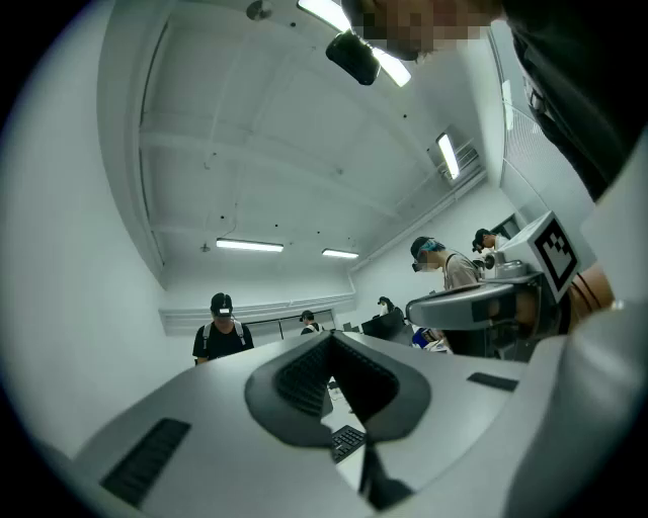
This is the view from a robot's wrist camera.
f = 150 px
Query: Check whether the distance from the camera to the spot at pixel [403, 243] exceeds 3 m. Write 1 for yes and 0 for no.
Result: 1
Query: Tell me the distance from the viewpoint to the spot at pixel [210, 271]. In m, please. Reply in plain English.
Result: The estimated depth of the spot at pixel [210, 271] from the camera is 2.96 m.
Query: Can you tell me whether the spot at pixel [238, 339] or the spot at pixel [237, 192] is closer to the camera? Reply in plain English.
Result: Looking at the spot at pixel [238, 339] and the spot at pixel [237, 192], what sits nearer the lens is the spot at pixel [238, 339].
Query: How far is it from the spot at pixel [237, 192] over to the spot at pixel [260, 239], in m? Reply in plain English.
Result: Between the spot at pixel [237, 192] and the spot at pixel [260, 239], the distance is 1.22 m.
